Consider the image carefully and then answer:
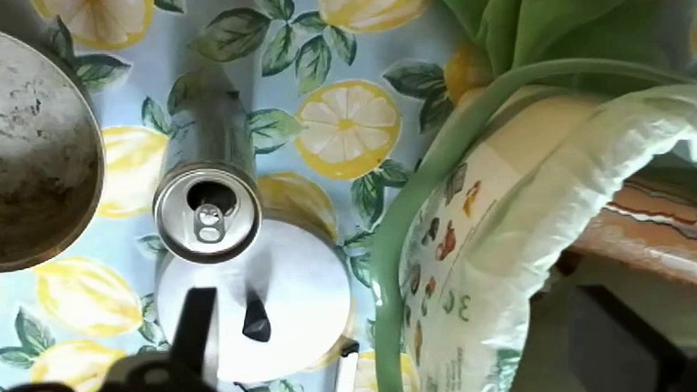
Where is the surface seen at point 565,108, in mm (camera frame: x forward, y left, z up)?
(361, -113, 45)

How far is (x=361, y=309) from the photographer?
1.788 feet

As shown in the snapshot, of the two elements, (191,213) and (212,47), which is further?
(212,47)

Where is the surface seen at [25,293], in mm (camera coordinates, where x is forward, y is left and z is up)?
(483, 253, -76)

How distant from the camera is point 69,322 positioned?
50.1 centimetres

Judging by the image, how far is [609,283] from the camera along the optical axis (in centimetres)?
46.9

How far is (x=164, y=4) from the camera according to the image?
423mm

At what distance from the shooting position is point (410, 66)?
0.471m

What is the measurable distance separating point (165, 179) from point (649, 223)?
0.261m

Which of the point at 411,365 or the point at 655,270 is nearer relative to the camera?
the point at 655,270

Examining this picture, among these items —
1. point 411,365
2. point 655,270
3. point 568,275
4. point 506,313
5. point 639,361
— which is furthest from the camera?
point 568,275

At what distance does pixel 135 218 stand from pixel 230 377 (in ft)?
0.508

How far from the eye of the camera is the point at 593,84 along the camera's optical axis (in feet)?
1.180

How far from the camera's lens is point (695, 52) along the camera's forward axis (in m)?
0.502

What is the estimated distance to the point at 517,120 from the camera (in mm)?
395

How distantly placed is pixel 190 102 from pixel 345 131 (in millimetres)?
114

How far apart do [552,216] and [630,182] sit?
0.111 metres

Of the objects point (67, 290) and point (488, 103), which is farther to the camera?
point (67, 290)

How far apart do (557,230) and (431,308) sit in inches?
3.44

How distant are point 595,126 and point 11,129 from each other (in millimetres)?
364

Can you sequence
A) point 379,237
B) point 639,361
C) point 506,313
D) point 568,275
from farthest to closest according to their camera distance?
point 568,275, point 379,237, point 506,313, point 639,361

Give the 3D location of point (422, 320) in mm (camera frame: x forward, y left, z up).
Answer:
(378, -42, -72)

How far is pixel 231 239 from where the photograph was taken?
0.331 metres
